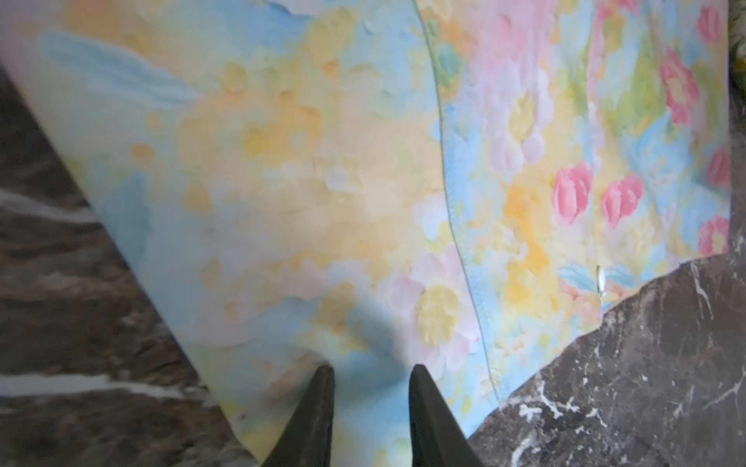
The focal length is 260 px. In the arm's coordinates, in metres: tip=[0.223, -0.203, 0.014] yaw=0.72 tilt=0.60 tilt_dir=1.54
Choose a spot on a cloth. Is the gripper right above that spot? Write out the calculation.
Cloth: at (379, 187)
Going straight down, the gripper lands at: (361, 376)
Offset right in the picture ~ 0.006 m
Offset up in the picture ~ 0.066 m
Picture right, in the arm's axes = (cos(yaw), sin(yaw)) = (cos(0.72), sin(0.72)) = (0.752, 0.659)
Picture up, in the arm's axes = (-sin(yaw), cos(yaw)) = (-0.659, 0.752)
Move = offset right * picture right + offset up * picture up = 0.006 * (0.752, 0.659) + 0.066 * (-0.659, 0.752) = (-0.039, 0.054) m
Goal = tip + move = (0.223, -0.203) + (-0.039, 0.054) = (0.184, -0.149) m
Distance to move = sqrt((-0.039)**2 + 0.054**2) = 0.067 m
Lined up (within 0.02 m)? 0.067 >= 0.02, so no
